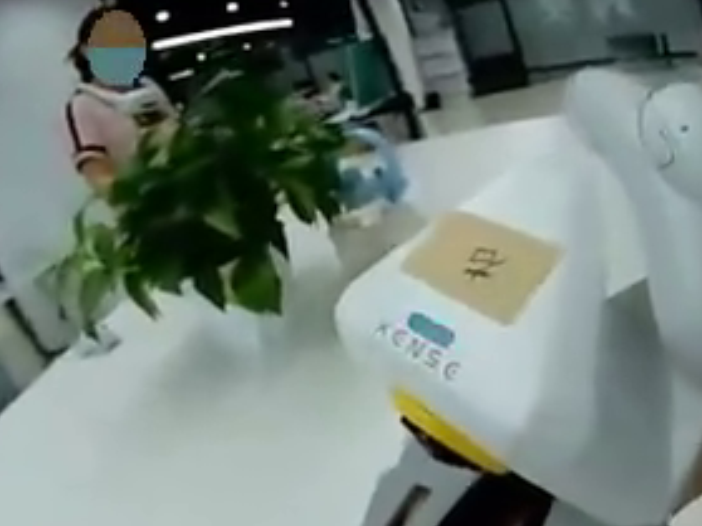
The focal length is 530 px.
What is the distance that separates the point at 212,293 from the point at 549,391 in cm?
55.5

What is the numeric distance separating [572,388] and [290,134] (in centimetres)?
58.7

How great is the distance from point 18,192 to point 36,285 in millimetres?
587

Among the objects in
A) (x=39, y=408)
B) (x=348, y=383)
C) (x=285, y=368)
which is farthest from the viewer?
(x=39, y=408)

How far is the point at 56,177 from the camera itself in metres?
2.722

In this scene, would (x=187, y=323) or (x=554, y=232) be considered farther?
(x=187, y=323)

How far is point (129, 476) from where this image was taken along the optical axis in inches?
20.34

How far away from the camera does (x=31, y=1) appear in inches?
96.62

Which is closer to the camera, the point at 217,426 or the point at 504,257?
the point at 504,257

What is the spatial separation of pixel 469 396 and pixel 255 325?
712 millimetres

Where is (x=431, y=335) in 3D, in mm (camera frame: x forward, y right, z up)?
(82, 13, -11)

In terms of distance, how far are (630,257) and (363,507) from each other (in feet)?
1.188

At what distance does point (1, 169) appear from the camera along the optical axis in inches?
105.65

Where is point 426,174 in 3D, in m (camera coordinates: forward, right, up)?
(1.230, 0.176, 0.210)

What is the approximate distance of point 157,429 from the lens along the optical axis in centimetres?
59.1

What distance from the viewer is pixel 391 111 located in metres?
1.869

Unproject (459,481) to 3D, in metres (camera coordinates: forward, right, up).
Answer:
(0.137, 0.031, -0.060)

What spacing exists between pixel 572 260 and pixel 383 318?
0.107 ft

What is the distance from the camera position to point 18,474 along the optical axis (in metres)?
0.605

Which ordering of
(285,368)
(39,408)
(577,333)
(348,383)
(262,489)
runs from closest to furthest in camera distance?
(577,333)
(262,489)
(348,383)
(285,368)
(39,408)

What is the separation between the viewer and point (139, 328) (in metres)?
0.955

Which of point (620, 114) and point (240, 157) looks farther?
point (240, 157)

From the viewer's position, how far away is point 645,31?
4.571 m
